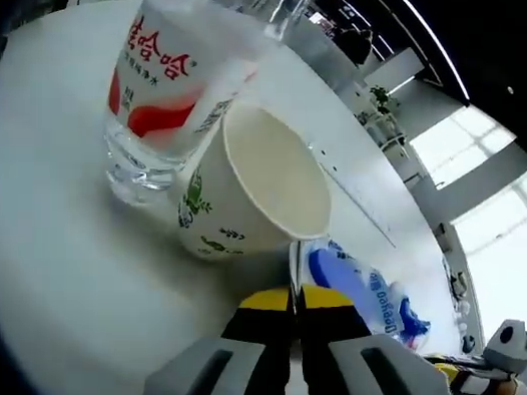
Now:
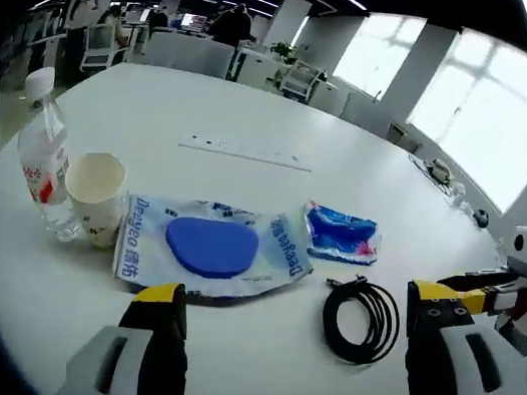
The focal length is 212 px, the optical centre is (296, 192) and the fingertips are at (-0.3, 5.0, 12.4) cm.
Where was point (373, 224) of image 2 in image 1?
[427, 325]
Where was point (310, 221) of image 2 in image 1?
[396, 306]
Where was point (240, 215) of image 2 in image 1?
[350, 260]
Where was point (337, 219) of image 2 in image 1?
[409, 311]
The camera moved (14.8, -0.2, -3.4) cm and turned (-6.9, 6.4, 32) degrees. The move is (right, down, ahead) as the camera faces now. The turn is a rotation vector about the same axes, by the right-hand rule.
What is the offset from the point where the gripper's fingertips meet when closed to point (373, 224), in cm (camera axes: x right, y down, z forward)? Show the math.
Same point in image 1: (427, 325)
Lens distortion: too large to triangulate
Depth by eye: about 34.2 cm
Right of the camera: about 13.0 cm
Down from the camera: about 5.4 cm
From the fingertips = (right, down, depth) - fingertips = (13.0, 5.4, 34.2) - (-0.3, 5.0, 12.4) = (13.3, 0.4, 21.8) cm
Between the fingers? no
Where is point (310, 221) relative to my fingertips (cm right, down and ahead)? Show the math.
Same point in image 1: (396, 306)
Lens distortion: too large to triangulate
Depth by eye: about 30.6 cm
Right of the camera = (x - centre x) * depth / focal length = (310 - 296) * 30.6 / 212 = 2.0 cm
Down from the camera = (y - centre y) * depth / focal length = (221 - 192) * 30.6 / 212 = 4.2 cm
From the fingertips = (right, down, depth) - fingertips = (2.0, 4.2, 30.6) - (-0.3, 5.0, 12.4) = (2.3, -0.8, 18.2) cm
Between the fingers? no
